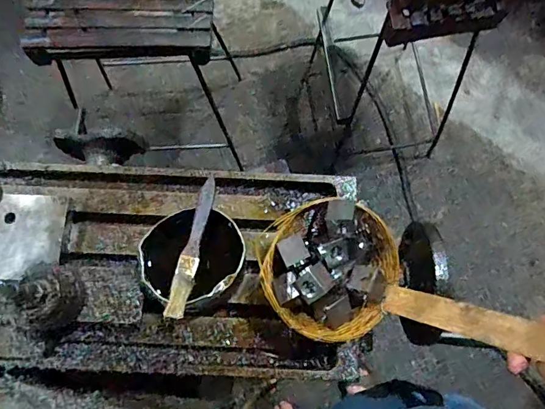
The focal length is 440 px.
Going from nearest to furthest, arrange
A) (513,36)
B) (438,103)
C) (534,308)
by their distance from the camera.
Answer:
(534,308)
(438,103)
(513,36)

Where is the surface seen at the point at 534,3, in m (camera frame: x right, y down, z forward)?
(1.002, -0.765, 1.669)

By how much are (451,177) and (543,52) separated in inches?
28.20

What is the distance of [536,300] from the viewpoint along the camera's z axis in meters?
1.355

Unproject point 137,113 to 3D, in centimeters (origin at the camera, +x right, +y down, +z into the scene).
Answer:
(-48.2, -32.5, 156.3)

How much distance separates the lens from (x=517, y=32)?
1681 millimetres

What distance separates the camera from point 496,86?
1.597 meters

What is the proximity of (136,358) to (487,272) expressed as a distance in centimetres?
124.0

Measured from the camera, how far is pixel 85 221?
53.3 cm

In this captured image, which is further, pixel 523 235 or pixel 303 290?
pixel 523 235

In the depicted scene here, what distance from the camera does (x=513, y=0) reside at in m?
1.667

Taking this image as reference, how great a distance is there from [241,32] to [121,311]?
1.421 m

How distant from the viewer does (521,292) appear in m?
1.365

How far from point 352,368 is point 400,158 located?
1139 millimetres

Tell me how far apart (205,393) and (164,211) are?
0.343 m

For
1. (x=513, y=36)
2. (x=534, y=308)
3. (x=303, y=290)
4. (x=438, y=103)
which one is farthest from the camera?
(x=513, y=36)

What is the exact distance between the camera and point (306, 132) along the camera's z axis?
4.969 feet

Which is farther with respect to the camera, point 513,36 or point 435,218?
point 513,36

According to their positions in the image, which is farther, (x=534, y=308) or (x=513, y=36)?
(x=513, y=36)

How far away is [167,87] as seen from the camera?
156.5 centimetres

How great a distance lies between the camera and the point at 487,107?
61.26 inches

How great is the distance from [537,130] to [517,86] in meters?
0.193

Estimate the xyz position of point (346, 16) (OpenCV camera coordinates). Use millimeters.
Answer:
(289, -732, 1706)
